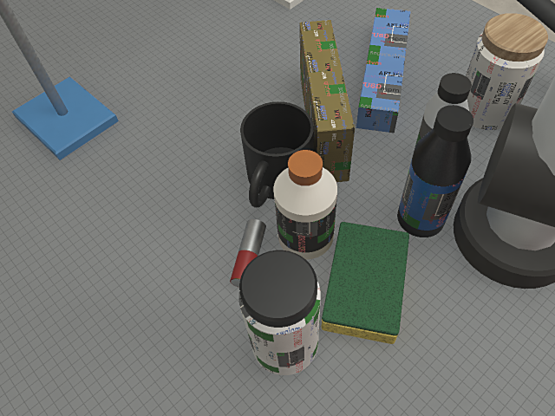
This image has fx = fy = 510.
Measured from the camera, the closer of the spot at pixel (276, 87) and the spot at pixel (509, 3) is the spot at pixel (276, 87).
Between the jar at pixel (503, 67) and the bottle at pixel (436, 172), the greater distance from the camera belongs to the jar.
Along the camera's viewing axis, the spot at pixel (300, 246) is 502 millimeters out.
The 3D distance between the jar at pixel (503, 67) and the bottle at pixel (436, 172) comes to 173 millimeters.
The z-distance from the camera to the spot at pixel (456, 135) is 413 millimeters.
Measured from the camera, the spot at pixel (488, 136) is 603 millimeters away.
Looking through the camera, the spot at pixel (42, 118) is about 635 millimeters away.
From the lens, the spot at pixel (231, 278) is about 497 millimeters away.
